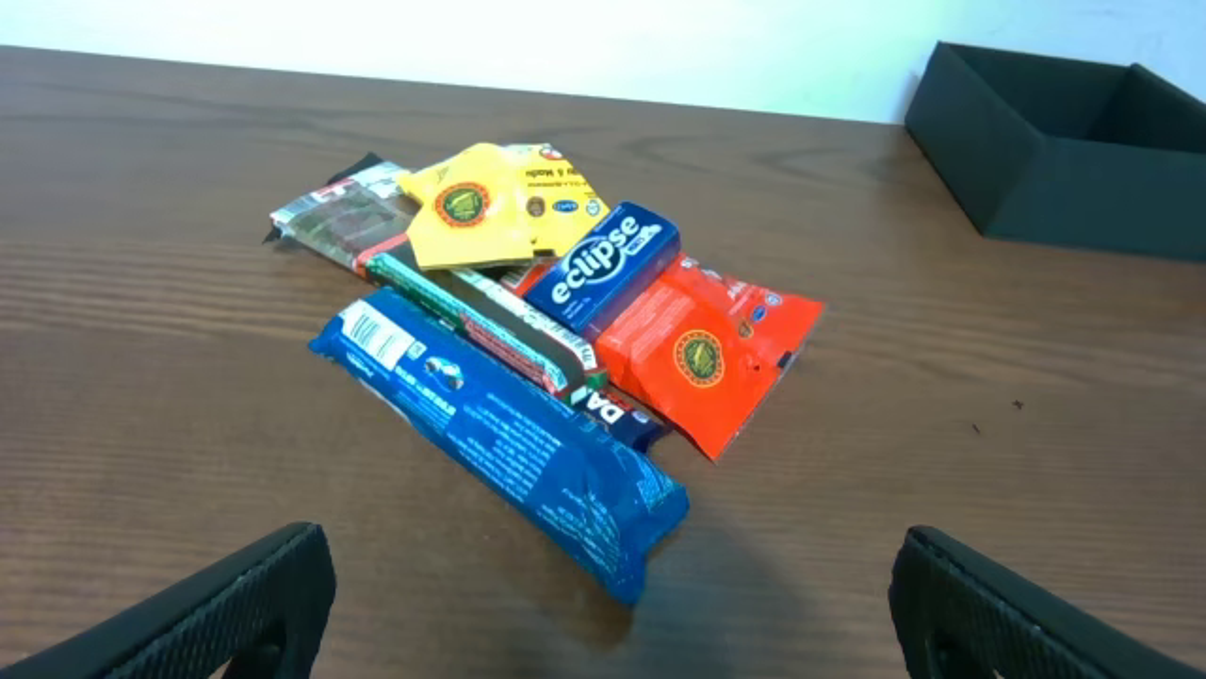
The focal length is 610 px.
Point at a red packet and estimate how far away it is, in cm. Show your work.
Location: (698, 349)
Endpoints: (646, 290), (771, 385)
Apparent span = √((771 - 646)² + (385 - 290)²) = 157 px
Physical span ≈ 7.7 cm
Depth = focal length × physical span / apparent span = 610 × 7.7 / 157 = 29.9 cm
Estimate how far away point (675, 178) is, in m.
0.475
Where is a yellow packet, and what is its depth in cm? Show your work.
Location: (494, 204)
Endpoints: (421, 207), (606, 202)
Apparent span = √((606 - 421)² + (207 - 202)²) = 185 px
Physical span ≈ 9.6 cm
Depth = focal length × physical span / apparent span = 610 × 9.6 / 185 = 31.7 cm
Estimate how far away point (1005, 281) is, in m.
0.415
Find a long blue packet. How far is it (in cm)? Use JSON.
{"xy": [500, 444], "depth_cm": 23.7}
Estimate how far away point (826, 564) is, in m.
0.251
